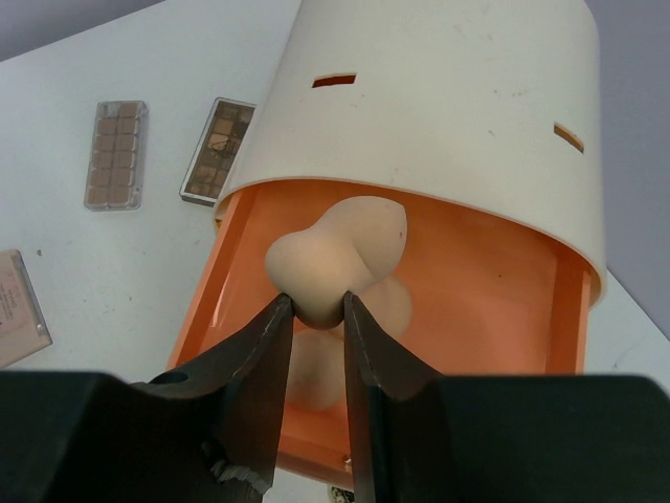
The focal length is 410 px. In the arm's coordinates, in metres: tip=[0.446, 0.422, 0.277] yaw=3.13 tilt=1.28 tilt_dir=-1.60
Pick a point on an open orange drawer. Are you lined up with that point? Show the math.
Open orange drawer: at (503, 283)
Spot straight below the gripper: (317, 303)
Error right in the picture: about 0.105 m
Error up in the picture: about 0.033 m
Picture right, in the arm's axes = (cos(yaw), sin(yaw)) = (cos(3.13), sin(3.13)) = (-1.000, 0.012)
Picture up, in the arm's axes = (-sin(yaw), cos(yaw)) = (-0.012, -1.000)
Move = error right * picture right + error up * picture up = 0.105 * (-1.000, 0.012) + 0.033 * (-0.012, -1.000) = (-0.105, -0.032) m
Goal = tip + move = (0.446, 0.422) + (-0.105, -0.032) = (0.341, 0.390) m
Distance to move = sqrt((-0.105)^2 + (-0.032)^2) = 0.110 m
Lined up (within 0.02 m)? 0.110 >= 0.02, so no
